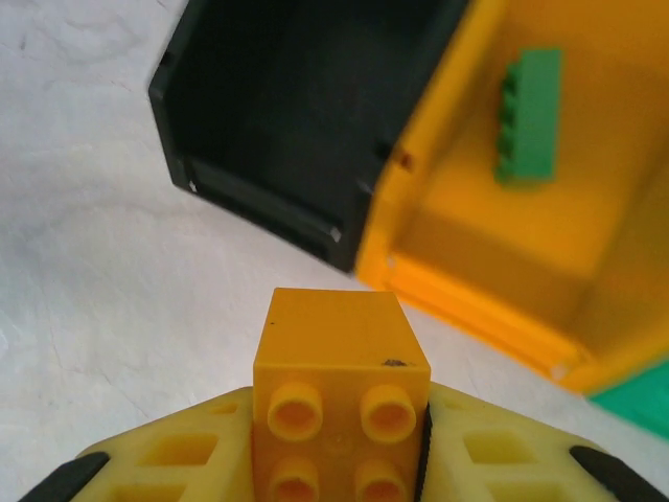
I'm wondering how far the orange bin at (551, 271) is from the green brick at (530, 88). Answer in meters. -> 0.094 m
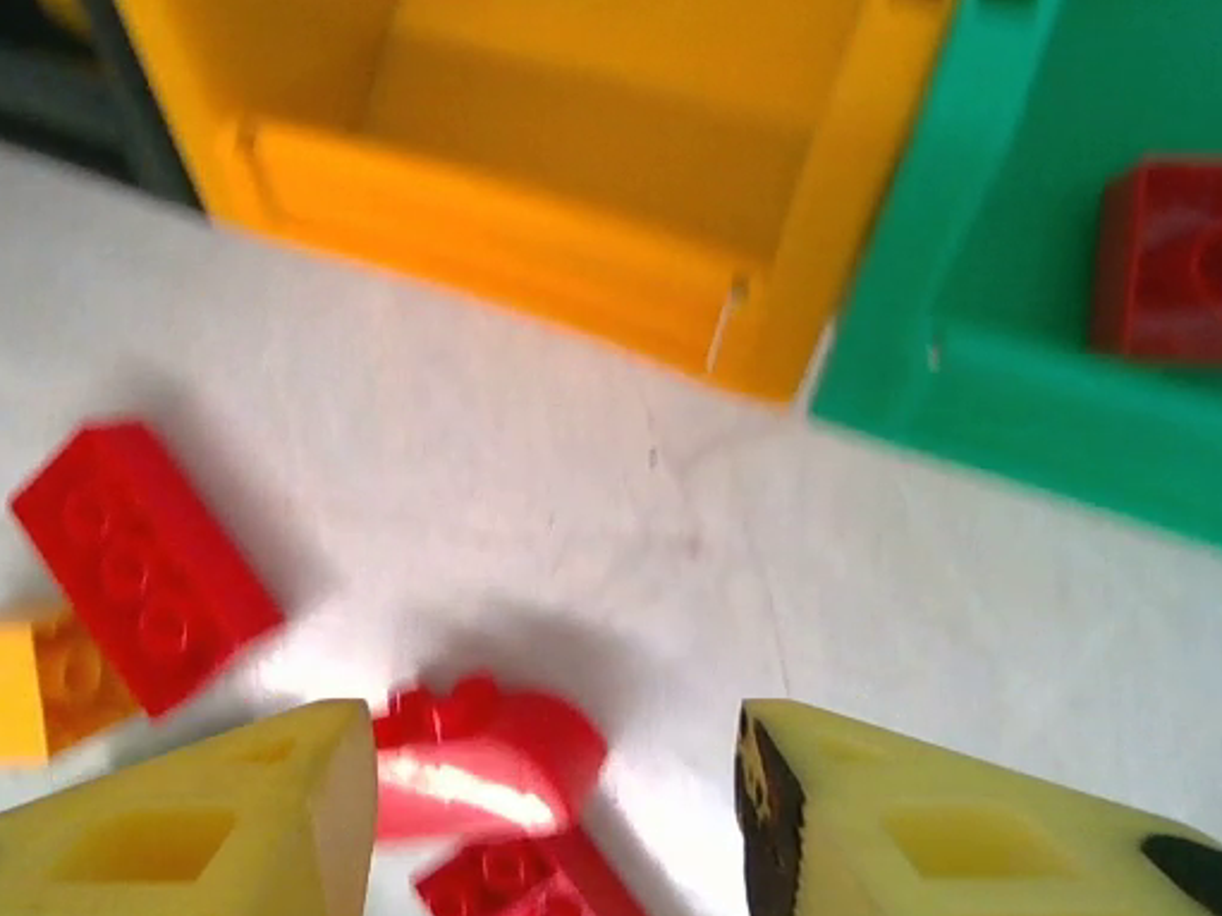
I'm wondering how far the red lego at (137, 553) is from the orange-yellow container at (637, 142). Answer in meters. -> 0.144 m
